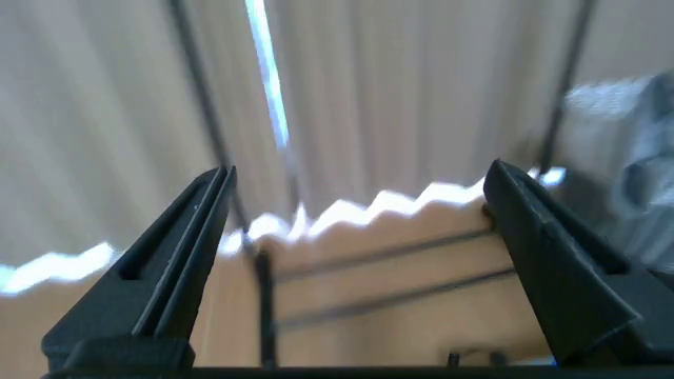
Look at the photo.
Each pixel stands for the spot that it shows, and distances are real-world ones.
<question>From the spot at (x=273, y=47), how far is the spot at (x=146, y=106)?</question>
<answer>~36.0 centimetres.</answer>
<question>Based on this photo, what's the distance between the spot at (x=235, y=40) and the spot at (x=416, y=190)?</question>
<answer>~70.5 centimetres.</answer>
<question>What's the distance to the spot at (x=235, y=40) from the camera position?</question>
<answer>~82.5 centimetres.</answer>
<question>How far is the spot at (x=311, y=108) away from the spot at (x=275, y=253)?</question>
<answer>~45.1 centimetres.</answer>
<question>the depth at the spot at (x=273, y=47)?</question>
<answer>~83.2 centimetres.</answer>
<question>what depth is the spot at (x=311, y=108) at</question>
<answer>~93.9 centimetres.</answer>
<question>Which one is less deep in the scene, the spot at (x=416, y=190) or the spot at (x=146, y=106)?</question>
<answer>The spot at (x=146, y=106).</answer>
